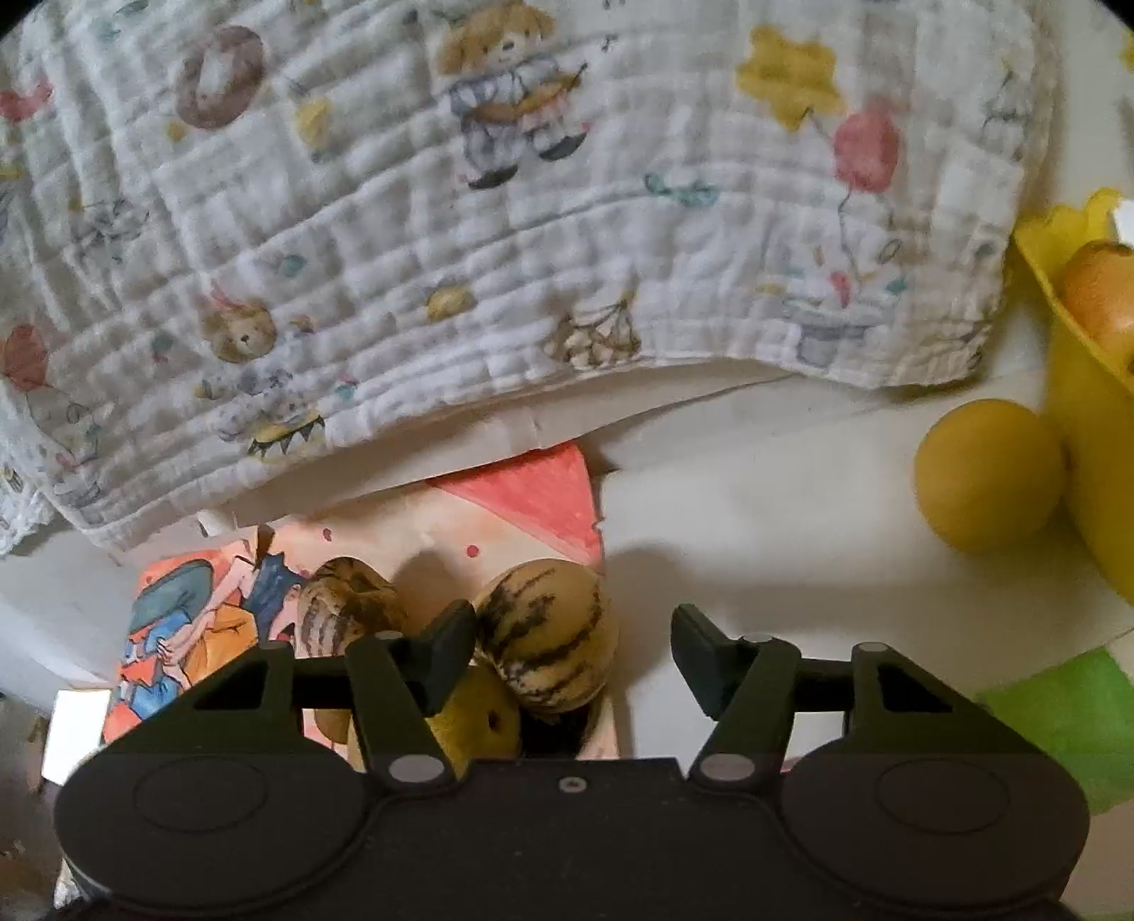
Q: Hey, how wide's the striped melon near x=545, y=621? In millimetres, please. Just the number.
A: 42
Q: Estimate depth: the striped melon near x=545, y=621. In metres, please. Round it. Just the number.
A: 0.16
